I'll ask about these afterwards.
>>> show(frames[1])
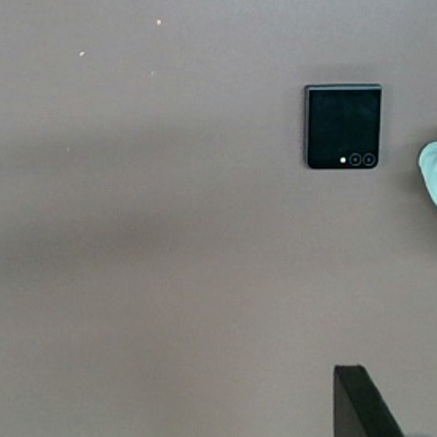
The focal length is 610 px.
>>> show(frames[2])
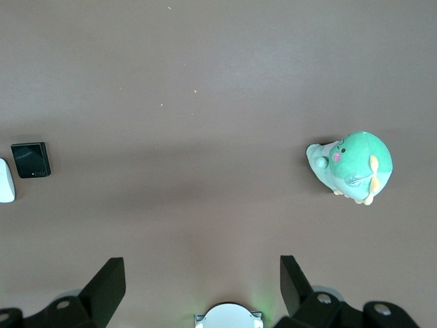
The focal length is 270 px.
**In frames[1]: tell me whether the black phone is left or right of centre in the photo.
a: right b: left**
a

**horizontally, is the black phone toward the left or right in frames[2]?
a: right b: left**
b

